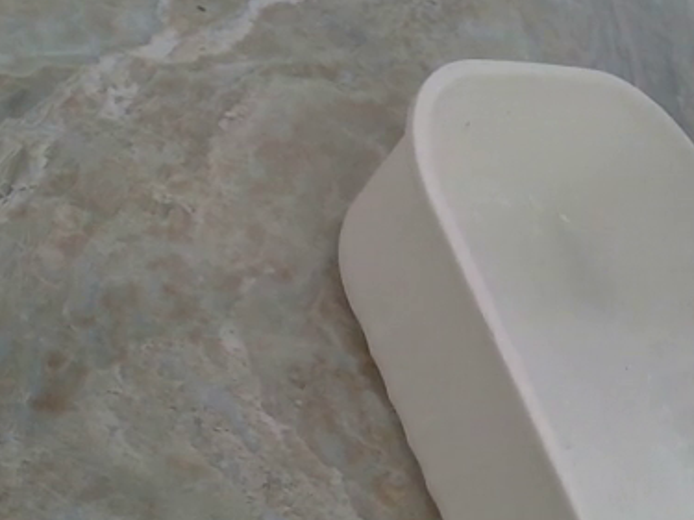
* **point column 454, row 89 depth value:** 22.6 centimeters
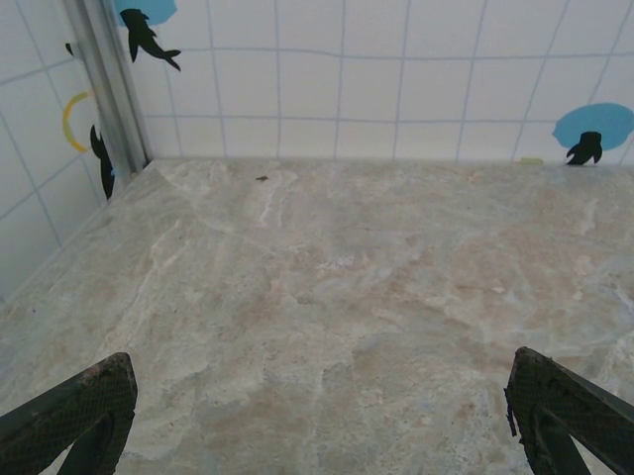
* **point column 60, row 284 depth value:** 29.5 centimeters
